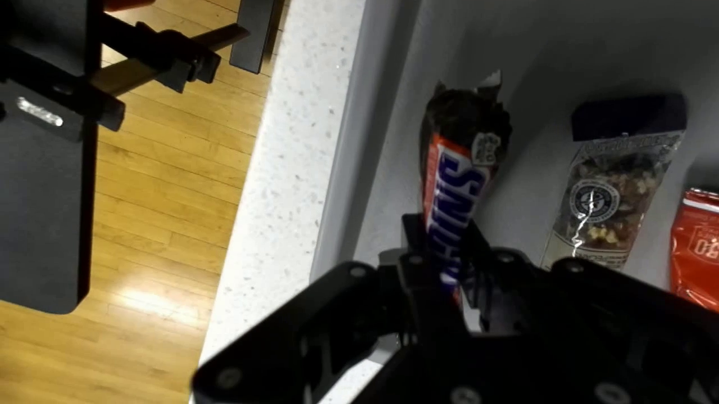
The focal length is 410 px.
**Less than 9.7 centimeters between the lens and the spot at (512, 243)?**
no

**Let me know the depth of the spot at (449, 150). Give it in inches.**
5.1 inches

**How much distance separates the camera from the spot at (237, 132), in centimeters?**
114.9 centimeters

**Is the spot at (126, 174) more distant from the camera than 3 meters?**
no

